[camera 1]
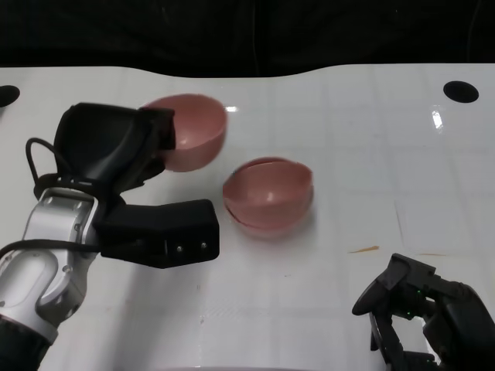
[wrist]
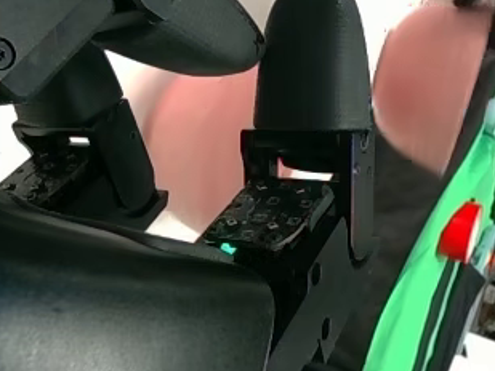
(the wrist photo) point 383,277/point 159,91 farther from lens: point 383,277
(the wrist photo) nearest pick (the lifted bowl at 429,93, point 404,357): the lifted bowl at 429,93
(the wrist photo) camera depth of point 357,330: 0.89 meters
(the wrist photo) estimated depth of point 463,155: 1.04 meters
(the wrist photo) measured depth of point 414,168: 1.03 meters
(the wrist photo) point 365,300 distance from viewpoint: 0.91 meters
